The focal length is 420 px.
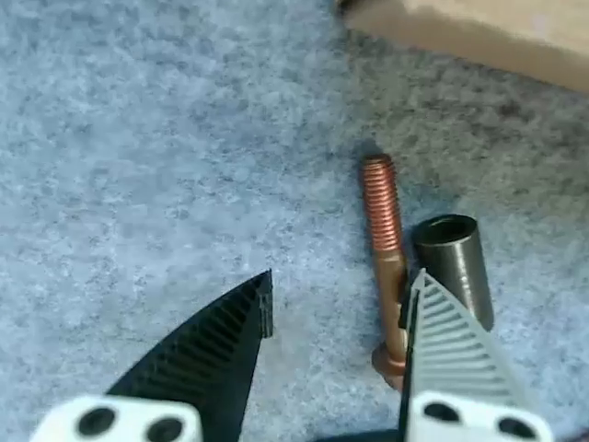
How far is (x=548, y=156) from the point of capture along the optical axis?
10.9cm

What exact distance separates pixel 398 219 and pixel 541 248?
44mm

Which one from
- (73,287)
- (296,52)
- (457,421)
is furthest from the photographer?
(73,287)

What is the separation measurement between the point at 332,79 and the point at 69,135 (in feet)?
0.224

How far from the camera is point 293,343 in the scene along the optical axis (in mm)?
133

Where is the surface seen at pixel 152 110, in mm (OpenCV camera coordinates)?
(-34, -26, 105)

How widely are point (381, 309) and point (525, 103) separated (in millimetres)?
66

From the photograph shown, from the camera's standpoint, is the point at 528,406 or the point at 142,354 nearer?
the point at 528,406

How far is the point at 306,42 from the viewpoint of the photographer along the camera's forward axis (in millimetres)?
99

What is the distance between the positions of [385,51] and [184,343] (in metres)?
0.082

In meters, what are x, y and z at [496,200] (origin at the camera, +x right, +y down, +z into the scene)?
(0.057, -0.004, 0.114)

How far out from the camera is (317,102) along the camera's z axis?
0.341 feet

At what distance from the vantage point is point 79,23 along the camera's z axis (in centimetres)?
9.8

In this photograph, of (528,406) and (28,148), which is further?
(28,148)

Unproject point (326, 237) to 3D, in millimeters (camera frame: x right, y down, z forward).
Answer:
(11, 6, 119)

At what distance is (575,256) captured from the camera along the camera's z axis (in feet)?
0.393

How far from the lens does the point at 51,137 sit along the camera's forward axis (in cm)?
10.8

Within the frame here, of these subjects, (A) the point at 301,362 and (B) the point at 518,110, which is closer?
(B) the point at 518,110

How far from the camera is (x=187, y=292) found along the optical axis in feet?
0.415

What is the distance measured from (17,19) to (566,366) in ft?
0.604

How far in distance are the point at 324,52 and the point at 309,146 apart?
0.023 m

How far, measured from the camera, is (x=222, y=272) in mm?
123

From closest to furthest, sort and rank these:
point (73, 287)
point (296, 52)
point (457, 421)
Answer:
point (457, 421) < point (296, 52) < point (73, 287)
